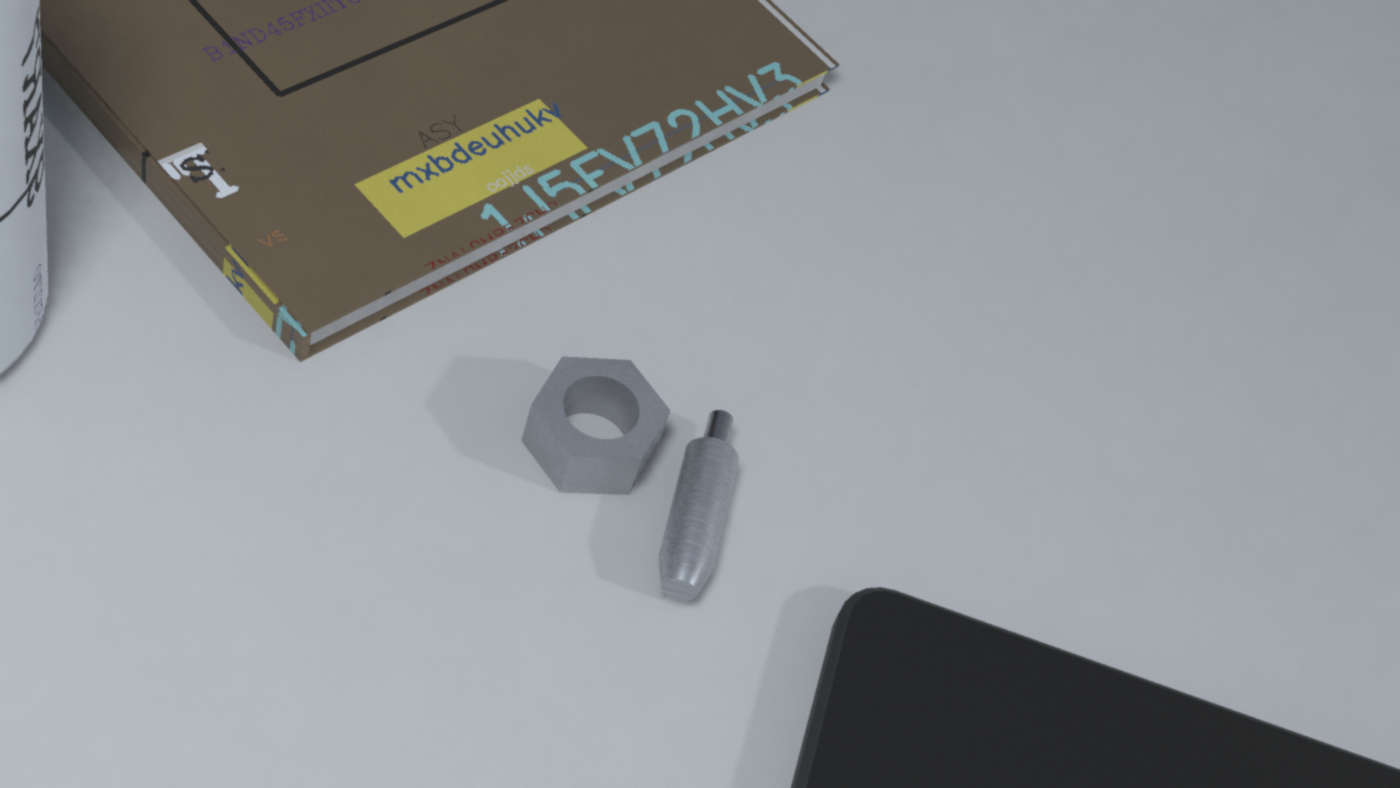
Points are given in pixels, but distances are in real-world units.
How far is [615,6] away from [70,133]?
0.135m

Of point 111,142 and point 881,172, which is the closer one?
point 111,142

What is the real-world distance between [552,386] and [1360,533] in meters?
0.192

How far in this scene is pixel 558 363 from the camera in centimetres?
43.3

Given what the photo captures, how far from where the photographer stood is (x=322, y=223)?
44.6cm

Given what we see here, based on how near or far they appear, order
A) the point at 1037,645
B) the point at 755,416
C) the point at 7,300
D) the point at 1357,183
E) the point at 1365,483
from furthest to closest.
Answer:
the point at 1357,183, the point at 1365,483, the point at 755,416, the point at 1037,645, the point at 7,300

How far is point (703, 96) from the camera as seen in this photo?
19.55 inches

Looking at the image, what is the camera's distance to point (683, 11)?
0.513 metres

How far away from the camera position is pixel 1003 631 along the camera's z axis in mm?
425

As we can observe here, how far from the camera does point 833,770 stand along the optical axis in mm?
396

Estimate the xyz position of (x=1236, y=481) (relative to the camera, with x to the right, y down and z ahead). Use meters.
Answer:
(0.124, 0.020, 0.475)

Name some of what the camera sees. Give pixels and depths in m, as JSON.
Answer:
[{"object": "plug", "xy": [698, 510], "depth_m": 0.421}]

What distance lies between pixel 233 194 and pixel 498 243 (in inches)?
2.32

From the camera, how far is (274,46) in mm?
474

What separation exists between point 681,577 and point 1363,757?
5.80 inches

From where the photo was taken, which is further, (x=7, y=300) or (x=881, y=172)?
(x=881, y=172)

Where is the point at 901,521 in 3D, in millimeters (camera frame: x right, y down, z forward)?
(44, 28, 446)

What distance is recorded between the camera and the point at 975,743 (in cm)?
40.7
